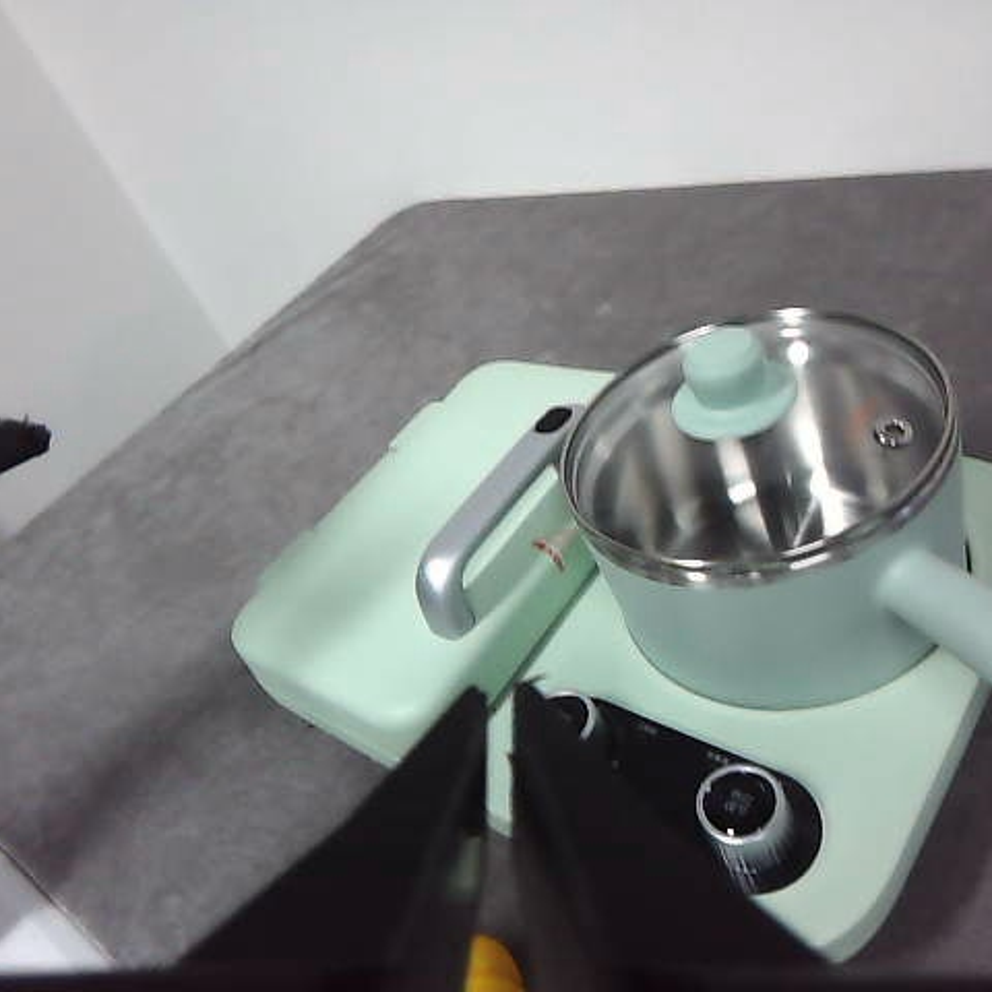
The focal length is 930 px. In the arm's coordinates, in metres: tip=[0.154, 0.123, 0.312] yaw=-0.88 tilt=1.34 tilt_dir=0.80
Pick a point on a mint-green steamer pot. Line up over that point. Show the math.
Mint-green steamer pot: pixel (790, 598)
Spot straight below the gripper: below the image
Offset right in the image ≈ 0.045 m
Offset up in the image ≈ 0.172 m
Image right, in the arm's axes = (cos(yaw), sin(yaw)) = (cos(-0.88), sin(-0.88)) = (0.637, -0.771)
Image up, in the arm's axes = (-sin(yaw), cos(yaw)) = (0.771, 0.637)
Move = offset right · image right + offset up · image up = 0.045 · (0.637, -0.771) + 0.172 · (0.771, 0.637) = (0.161, 0.075) m
Target = tip + move = (0.154, 0.123) + (0.161, 0.075) = (0.315, 0.198) m
Length of the move = √(0.161² + 0.075²) = 0.178 m
Lined up before moving (within 0.02 m)? 0.178 ≥ 0.02, so no
